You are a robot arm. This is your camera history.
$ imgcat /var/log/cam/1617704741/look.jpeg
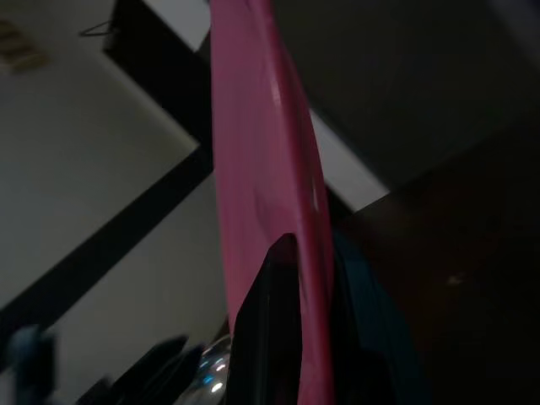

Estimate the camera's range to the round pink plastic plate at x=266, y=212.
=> 5.4 inches
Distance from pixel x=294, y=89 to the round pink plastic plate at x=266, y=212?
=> 2.6 inches
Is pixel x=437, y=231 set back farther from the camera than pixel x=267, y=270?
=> yep
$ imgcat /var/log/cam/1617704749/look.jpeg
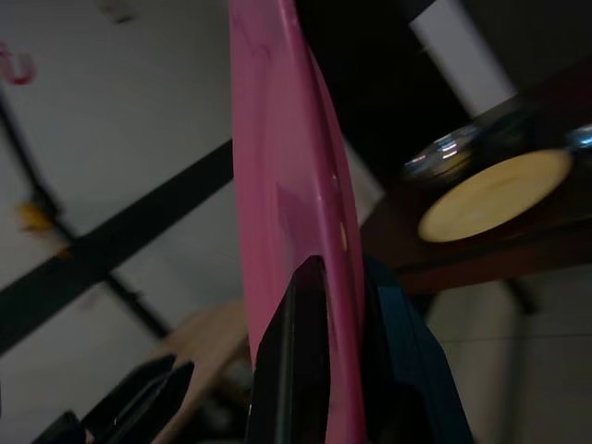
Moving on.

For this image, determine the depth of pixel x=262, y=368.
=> 2.7 inches
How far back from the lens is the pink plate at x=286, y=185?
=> 5.7 inches
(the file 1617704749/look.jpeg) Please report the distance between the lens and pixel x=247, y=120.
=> 7.2 inches
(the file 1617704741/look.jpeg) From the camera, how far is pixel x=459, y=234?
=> 14.8 inches
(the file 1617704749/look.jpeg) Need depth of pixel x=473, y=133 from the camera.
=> 27.7 inches
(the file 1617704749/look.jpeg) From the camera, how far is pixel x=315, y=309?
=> 2.8 inches
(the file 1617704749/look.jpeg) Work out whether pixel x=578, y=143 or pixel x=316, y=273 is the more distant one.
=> pixel x=578, y=143
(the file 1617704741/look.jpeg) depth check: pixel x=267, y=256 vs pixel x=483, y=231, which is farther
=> pixel x=483, y=231
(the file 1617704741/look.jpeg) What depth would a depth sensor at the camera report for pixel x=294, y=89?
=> 3.1 inches
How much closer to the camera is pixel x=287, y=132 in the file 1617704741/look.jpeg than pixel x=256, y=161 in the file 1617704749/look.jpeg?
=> 4.2 inches
